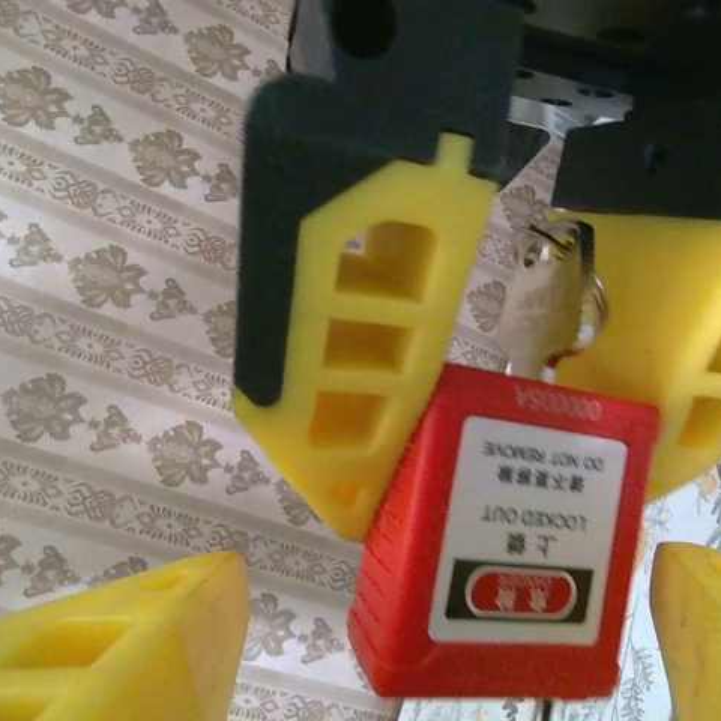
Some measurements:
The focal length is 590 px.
How far past the fingertips, in the pointing direction, is the key @ (549,293) in m?
0.029
Figure out if the end effector must move up or down in its own image frame to point at the key @ (549,293).
up
The key @ (549,293) right of the gripper? Yes or no?
Yes.
